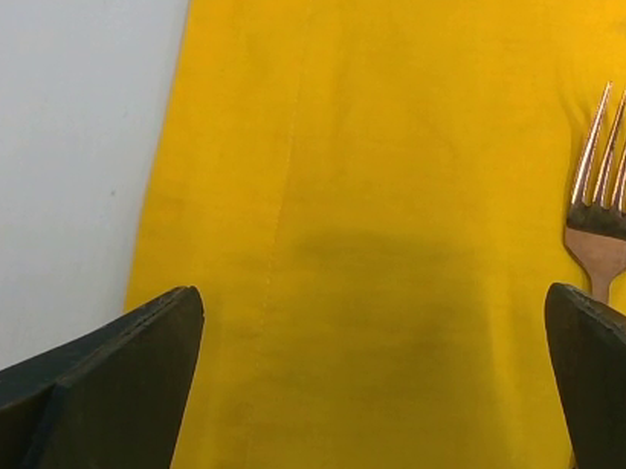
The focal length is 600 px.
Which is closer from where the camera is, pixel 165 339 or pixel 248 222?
pixel 165 339

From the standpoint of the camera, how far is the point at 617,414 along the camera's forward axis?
0.101m

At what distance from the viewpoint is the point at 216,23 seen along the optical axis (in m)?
0.224

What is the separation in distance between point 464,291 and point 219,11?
0.452 ft

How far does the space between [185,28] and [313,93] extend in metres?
0.057

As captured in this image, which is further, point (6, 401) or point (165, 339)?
point (165, 339)

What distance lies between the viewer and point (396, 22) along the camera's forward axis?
0.714 feet

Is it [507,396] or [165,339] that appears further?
[507,396]

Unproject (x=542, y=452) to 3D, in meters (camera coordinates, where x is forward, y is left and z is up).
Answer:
(0.162, -0.064, -0.061)

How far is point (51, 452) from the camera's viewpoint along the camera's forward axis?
0.284 feet

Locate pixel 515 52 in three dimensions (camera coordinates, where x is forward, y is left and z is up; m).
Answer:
(0.209, -0.073, 0.066)

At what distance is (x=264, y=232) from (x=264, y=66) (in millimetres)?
64

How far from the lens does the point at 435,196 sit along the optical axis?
192 millimetres

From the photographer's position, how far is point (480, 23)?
8.44 inches

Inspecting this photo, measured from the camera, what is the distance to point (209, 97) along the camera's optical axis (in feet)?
0.698

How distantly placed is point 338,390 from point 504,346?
0.167 feet

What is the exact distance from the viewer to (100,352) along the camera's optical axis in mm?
105

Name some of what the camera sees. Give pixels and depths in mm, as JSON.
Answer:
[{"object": "fork", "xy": [603, 252], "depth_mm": 180}, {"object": "mat", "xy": [374, 87], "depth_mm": 209}]
